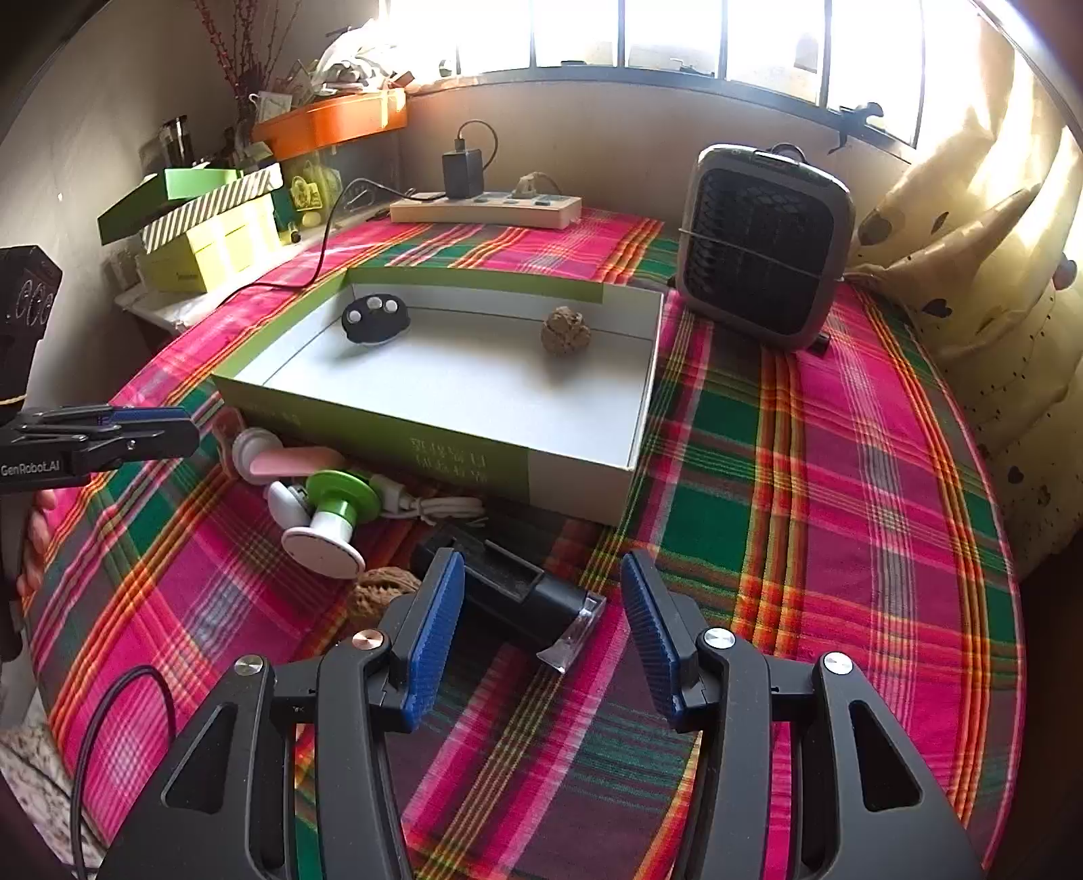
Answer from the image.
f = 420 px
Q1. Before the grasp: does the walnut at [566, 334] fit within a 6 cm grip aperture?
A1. yep

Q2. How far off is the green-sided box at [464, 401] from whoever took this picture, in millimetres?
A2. Looks like 218 mm.

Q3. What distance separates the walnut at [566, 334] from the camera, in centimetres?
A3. Around 22.4 cm.

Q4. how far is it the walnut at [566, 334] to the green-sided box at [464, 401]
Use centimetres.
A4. Estimated: 6.7 cm.

